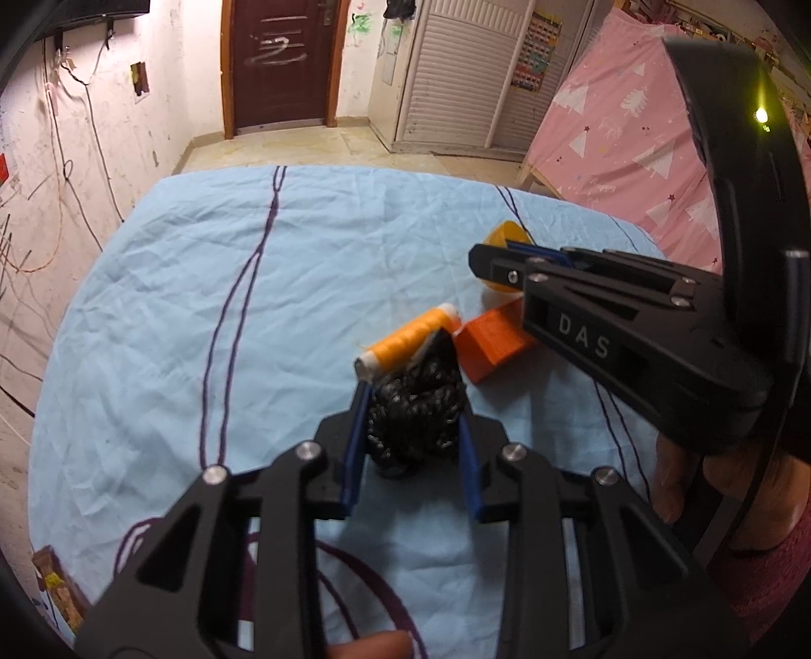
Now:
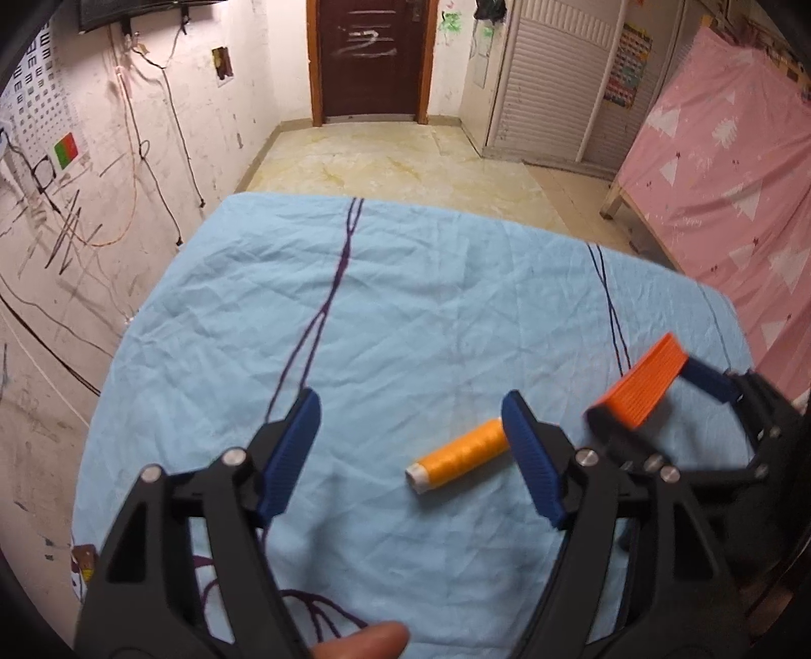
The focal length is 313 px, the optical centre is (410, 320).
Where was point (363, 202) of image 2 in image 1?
[286, 168]
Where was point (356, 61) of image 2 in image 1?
[268, 68]
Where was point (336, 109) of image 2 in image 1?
[247, 119]
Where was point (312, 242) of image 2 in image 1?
[243, 199]
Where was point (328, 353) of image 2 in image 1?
[266, 283]
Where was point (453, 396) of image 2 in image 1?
[390, 302]
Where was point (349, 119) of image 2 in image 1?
[260, 129]
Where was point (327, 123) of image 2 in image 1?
[238, 135]
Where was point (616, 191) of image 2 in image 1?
[526, 170]
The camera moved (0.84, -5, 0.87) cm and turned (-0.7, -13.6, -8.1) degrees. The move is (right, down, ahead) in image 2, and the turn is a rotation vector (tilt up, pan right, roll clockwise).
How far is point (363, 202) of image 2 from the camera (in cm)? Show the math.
Same point in image 1: (286, 168)
Lens distortion: too large to triangulate
Depth by eye ≈ 24.4 cm
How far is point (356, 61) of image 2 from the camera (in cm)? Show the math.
Same point in image 1: (268, 68)
Lens distortion: too large to triangulate
Depth by eye ≈ 167.0 cm
